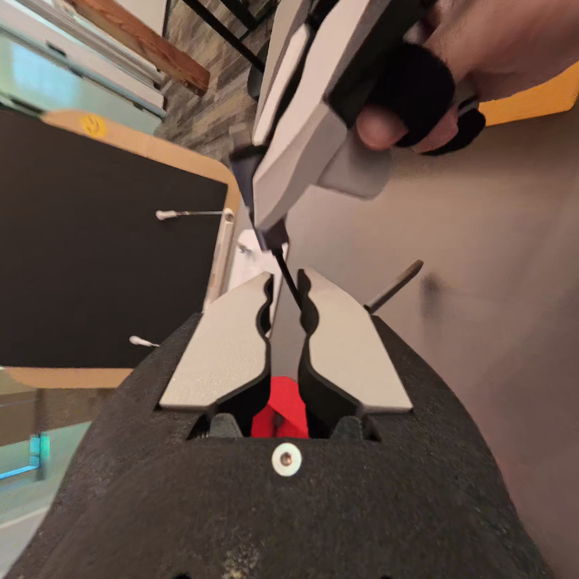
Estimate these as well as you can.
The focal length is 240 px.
**Question:** Give me the depth of pixel [204, 360]. Use centimeters. Reply in plain English.
**Answer:** The depth is 7.5 cm.

**Question:** Give me the depth of pixel [29, 242]. Use centimeters. Reply in plain English.
**Answer:** The depth is 28.4 cm.

**Question:** Give me the depth of pixel [414, 403]. Use centimeters. Reply in plain English.
**Answer:** The depth is 6.4 cm.

**Question:** Give me the depth of pixel [3, 304]. Use centimeters. Reply in plain English.
**Answer:** The depth is 28.2 cm.

**Question:** Give me the depth of pixel [203, 170]. Use centimeters. Reply in plain English.
**Answer:** The depth is 34.1 cm.

